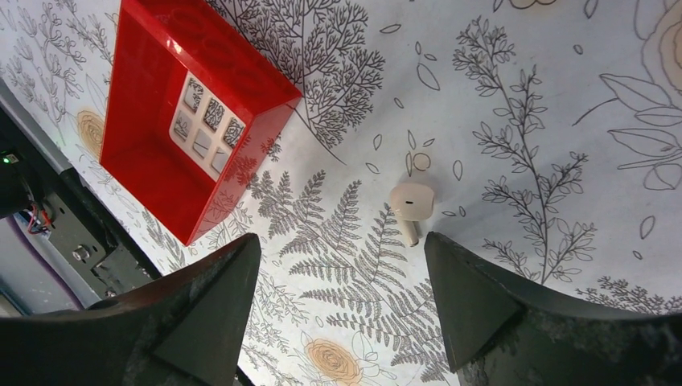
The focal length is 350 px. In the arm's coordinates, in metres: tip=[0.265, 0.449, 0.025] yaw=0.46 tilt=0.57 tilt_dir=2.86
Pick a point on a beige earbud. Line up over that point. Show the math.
Beige earbud: pixel (412, 196)
Going straight down, the gripper lands at: (359, 218)
Error right in the picture ≈ 0.026 m
Error up in the picture ≈ 0.022 m
Picture right, in the arm's axes = (cos(yaw), sin(yaw)) = (cos(0.46), sin(0.46)) = (0.896, 0.444)
Picture up, in the arm's axes = (-sin(yaw), cos(yaw)) = (-0.444, 0.896)
Move = error right * picture right + error up * picture up = 0.026 * (0.896, 0.444) + 0.022 * (-0.444, 0.896) = (0.014, 0.031) m
Target = tip + move = (0.265, 0.449) + (0.014, 0.031) = (0.279, 0.480) m
Distance to move = sqrt(0.014^2 + 0.031^2) = 0.034 m
Lined up already (within 0.02 m)? 0.034 >= 0.02, so no
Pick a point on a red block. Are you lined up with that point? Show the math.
Red block: pixel (204, 100)
Going straight down, the gripper lands at: (359, 218)
Error right in the picture ≈ -0.082 m
Error up in the picture ≈ 0.048 m
Picture right, in the arm's axes = (cos(yaw), sin(yaw)) = (cos(0.46), sin(0.46)) = (0.896, 0.444)
Picture up, in the arm's axes = (-sin(yaw), cos(yaw)) = (-0.444, 0.896)
Move = error right * picture right + error up * picture up = -0.082 * (0.896, 0.444) + 0.048 * (-0.444, 0.896) = (-0.095, 0.007) m
Target = tip + move = (0.265, 0.449) + (-0.095, 0.007) = (0.170, 0.456) m
Distance to move = sqrt((-0.095)^2 + 0.007^2) = 0.095 m
Lined up (within 0.02 m)? 0.095 >= 0.02, so no
